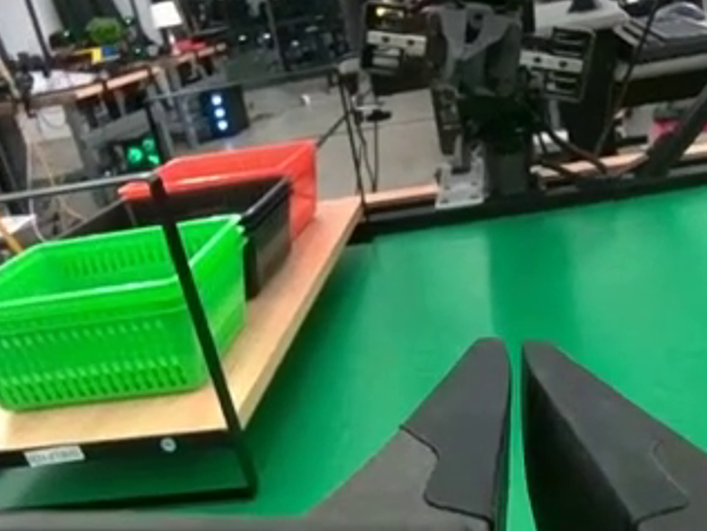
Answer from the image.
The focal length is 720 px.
Q1. Could you check if the spot at [72, 277] is closer to the camera than 0.4m?
[1] No
[2] Yes
A1. [1]

Q2. Range to the spot at [186, 30]?
[1] 8.216m
[2] 4.469m
[3] 2.431m
A2. [2]

Q3. Checking: how far is the spot at [146, 351] from my camera right now?
[1] 0.424m
[2] 0.666m
A3. [1]

Q4. Is the spot at [221, 427] out past 0.6m from the camera?
[1] Yes
[2] No
A4. [2]

Q5. the depth at the spot at [228, 427]?
[1] 0.391m
[2] 0.214m
A5. [1]

